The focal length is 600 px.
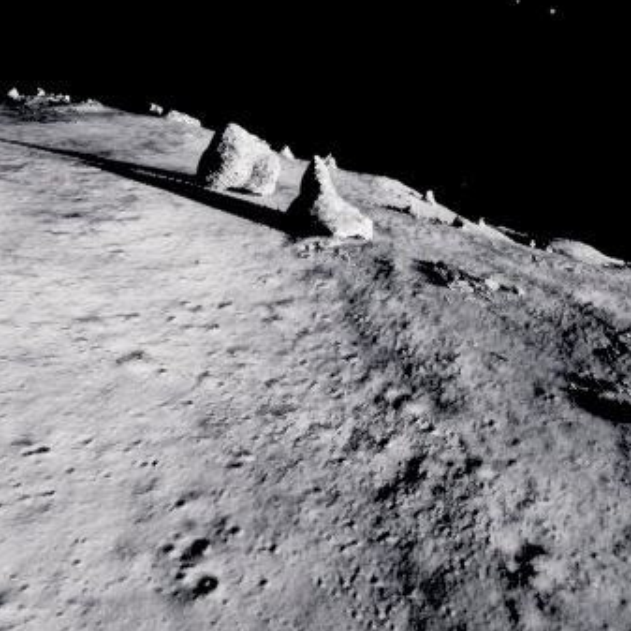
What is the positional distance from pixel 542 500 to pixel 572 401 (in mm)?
9679

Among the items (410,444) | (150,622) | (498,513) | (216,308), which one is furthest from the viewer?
(216,308)

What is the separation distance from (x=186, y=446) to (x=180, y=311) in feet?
34.9

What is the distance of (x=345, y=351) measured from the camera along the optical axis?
3086 centimetres

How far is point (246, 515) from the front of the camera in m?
17.4

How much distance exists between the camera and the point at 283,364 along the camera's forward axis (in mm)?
27899

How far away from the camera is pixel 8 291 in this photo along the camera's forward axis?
24471 mm

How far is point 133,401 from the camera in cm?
2106

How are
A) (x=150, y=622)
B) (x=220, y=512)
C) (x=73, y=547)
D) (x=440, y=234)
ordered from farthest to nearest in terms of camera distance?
(x=440, y=234), (x=220, y=512), (x=73, y=547), (x=150, y=622)

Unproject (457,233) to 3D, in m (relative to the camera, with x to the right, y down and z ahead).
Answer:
(15.05, -9.09, 64.34)

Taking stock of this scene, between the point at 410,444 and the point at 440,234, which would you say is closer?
the point at 410,444

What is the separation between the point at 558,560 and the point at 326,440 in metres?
8.03

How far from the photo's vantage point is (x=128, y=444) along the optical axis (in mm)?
18734

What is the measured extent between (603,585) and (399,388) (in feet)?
37.8

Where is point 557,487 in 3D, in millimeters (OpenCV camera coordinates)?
(8712, 6030, 23789)

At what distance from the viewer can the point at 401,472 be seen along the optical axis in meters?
22.4

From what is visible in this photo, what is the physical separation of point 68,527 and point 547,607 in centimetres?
1235

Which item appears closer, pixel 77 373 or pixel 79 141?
pixel 77 373

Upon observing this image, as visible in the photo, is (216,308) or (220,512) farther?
(216,308)

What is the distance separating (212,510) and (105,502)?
9.38 ft

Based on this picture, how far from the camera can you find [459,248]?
55.7m

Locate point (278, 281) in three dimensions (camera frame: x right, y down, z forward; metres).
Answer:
(-2.36, -2.21, 36.61)

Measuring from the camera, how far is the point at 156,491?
1704 centimetres
